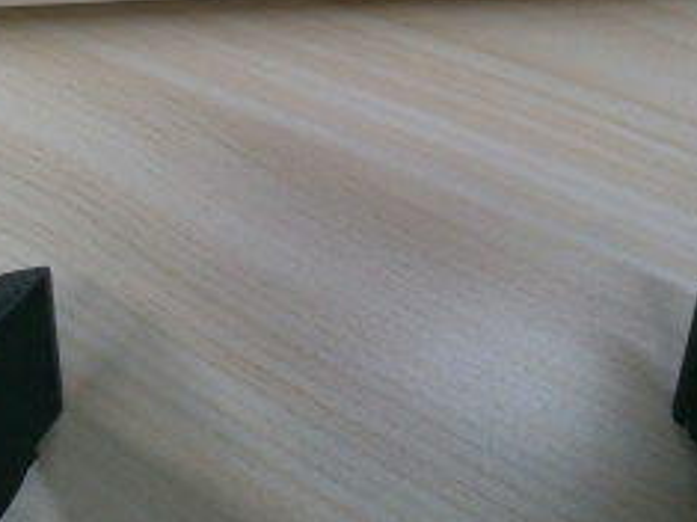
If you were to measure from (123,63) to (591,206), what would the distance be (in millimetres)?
110

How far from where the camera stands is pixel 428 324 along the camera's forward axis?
0.408 ft

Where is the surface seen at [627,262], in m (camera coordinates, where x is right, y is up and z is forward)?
(0.054, 0.000, 0.130)

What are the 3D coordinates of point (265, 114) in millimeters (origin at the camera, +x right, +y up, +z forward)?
(-19, 33, 142)

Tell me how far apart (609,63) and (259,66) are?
79mm

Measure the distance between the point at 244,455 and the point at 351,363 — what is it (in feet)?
0.08

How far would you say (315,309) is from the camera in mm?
126

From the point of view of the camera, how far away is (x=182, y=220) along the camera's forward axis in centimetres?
13.3

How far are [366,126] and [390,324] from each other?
0.148 ft

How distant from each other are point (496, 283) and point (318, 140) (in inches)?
1.89

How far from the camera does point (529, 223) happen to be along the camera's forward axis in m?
0.13

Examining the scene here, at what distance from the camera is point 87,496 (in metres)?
0.11

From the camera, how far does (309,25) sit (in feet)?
0.50

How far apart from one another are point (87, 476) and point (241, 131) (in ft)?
0.25

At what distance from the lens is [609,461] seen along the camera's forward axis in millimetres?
116

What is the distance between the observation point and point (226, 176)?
0.448 feet

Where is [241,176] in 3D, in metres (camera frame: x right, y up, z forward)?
(-0.023, 0.018, 0.137)

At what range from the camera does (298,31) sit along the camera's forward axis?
151mm
